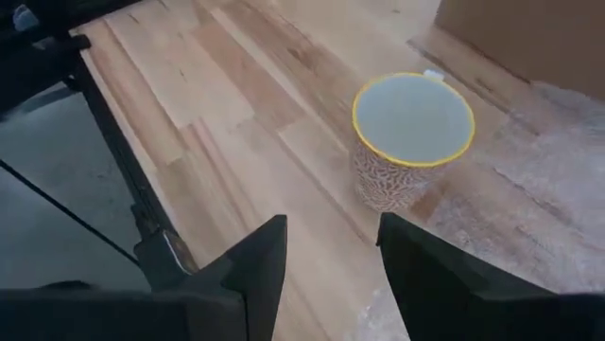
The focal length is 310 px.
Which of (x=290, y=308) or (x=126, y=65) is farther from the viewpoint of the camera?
(x=126, y=65)

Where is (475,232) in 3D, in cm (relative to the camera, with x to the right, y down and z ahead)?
(15.6, 5.6, 28.1)

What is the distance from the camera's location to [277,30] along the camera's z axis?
0.44 m

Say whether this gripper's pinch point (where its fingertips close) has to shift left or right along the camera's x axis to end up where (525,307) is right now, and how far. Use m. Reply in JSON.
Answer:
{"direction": "right", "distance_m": 0.022}

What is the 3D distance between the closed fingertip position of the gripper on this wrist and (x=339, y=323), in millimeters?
175

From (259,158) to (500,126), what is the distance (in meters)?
0.27

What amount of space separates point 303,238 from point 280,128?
130mm

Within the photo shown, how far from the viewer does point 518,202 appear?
0.29m

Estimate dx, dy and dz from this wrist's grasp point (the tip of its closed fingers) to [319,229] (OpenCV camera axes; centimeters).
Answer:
(0.3, 3.6, 17.9)

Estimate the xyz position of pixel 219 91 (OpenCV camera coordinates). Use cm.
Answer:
(-10.6, -10.0, 38.2)

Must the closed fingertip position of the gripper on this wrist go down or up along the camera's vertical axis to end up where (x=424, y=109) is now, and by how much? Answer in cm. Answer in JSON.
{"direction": "up", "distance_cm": 6.5}

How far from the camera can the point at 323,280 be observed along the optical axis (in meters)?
0.27

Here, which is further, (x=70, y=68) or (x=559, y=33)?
(x=70, y=68)

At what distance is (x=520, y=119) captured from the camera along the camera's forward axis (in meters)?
0.34

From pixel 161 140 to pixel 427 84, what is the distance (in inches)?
11.13

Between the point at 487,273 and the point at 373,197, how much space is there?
0.20m

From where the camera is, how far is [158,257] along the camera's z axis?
227mm

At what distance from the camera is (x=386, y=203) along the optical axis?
0.872 feet

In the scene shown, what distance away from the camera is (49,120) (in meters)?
0.39

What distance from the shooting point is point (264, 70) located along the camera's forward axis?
0.40 m

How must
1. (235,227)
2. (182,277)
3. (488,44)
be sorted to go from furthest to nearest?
(488,44), (235,227), (182,277)

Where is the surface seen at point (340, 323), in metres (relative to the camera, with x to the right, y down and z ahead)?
(0.029, 0.123, 0.248)

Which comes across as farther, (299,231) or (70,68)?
(70,68)

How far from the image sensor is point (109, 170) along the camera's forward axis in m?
0.34

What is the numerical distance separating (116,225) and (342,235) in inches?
8.72

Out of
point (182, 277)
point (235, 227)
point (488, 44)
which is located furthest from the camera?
point (488, 44)

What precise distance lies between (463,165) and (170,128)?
12.81 inches
